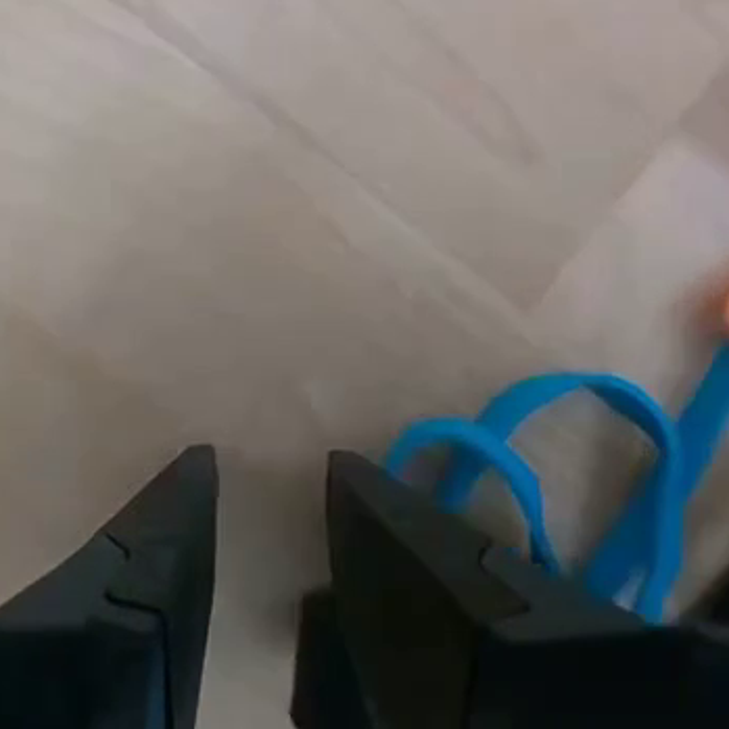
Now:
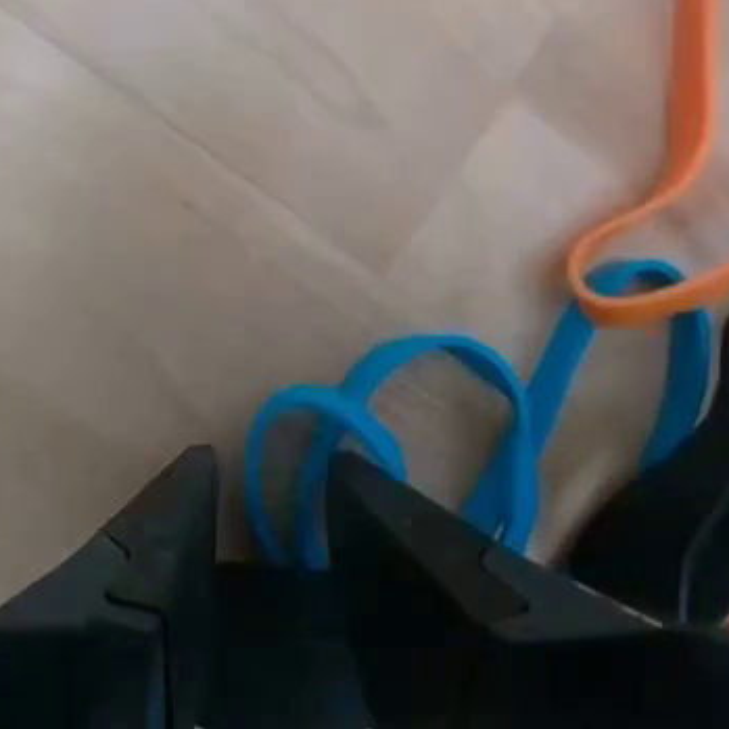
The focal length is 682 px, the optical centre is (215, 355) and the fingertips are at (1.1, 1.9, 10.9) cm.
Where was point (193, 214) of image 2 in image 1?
[336, 242]
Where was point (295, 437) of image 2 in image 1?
[432, 469]
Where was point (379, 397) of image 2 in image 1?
[520, 434]
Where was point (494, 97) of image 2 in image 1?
[654, 136]
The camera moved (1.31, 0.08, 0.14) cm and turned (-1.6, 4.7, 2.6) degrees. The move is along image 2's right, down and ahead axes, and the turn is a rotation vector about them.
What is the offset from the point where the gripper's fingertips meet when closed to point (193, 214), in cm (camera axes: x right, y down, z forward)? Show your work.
Match in image 1: (336, 242)
Lens distortion: small
Corrected for the turn = (336, 242) rotated by (1.6, -4.7, -2.6) degrees = (274, 220)
Parallax in x = 274 - 193 = 81 px
Pixels from centre = 274 - 215 = 59 px
Depth = (focal length * move right - pixels from centre * move ahead) / parallax = (682 * 1.31 - 59 * 0.14) / 81 = (893.42 - 8.26) / 81 = 885.16 / 81 = 10.9 cm
Right of the camera = (x - centre x) * depth / focal length = (193 - 215) * 10.9 / 682 = -0.4 cm
Down from the camera = (y - centre y) * depth / focal length = (214 - 355) * 10.9 / 682 = -2.3 cm
From the fingertips = (right, down, depth) - fingertips = (-0.4, -2.3, 10.9) - (1.1, 1.9, 10.9) = (-1.5, -4.2, 0.0) cm
Between the fingers? no
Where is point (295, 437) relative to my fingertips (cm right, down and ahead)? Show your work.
Match in image 1: (432, 469)
Lens distortion: small
Corrected for the turn = (432, 469) rotated by (1.6, -4.7, -2.6) degrees = (375, 439)
Parallax in x = 375 - 295 = 80 px
Pixels from centre = 375 - 215 = 160 px
Depth = (focal length * move right - pixels from centre * move ahead) / parallax = (682 * 1.31 - 160 * 0.14) / 80 = (893.42 - 22.4) / 80 = 871.02 / 80 = 10.9 cm
Right of the camera = (x - centre x) * depth / focal length = (295 - 215) * 10.9 / 682 = 1.3 cm
Down from the camera = (y - centre y) * depth / focal length = (437 - 355) * 10.9 / 682 = 1.3 cm
From the fingertips = (right, down, depth) - fingertips = (1.3, 1.3, 10.9) - (1.1, 1.9, 10.9) = (0.2, -0.6, 0.0) cm
Between the fingers? yes
